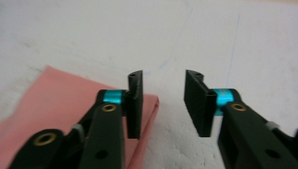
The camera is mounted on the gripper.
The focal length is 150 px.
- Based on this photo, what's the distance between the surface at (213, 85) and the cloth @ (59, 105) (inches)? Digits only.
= 6.8
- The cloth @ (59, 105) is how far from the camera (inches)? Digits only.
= 6.8
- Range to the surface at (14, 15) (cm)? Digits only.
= 32.1
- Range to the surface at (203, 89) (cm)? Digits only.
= 8.1
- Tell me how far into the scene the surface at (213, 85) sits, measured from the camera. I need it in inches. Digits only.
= 6.5
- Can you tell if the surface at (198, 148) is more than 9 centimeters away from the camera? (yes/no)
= Yes
